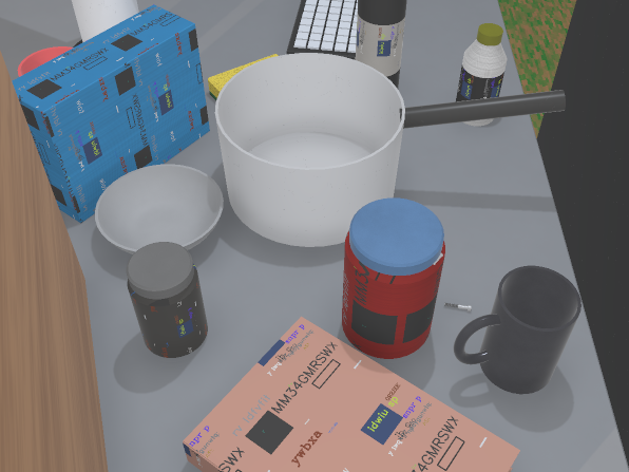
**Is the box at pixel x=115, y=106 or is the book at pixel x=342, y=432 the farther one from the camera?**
the box

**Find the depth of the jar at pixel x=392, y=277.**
59.8 cm

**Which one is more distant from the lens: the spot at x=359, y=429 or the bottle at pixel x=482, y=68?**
the bottle at pixel x=482, y=68

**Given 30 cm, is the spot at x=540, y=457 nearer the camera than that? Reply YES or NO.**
NO

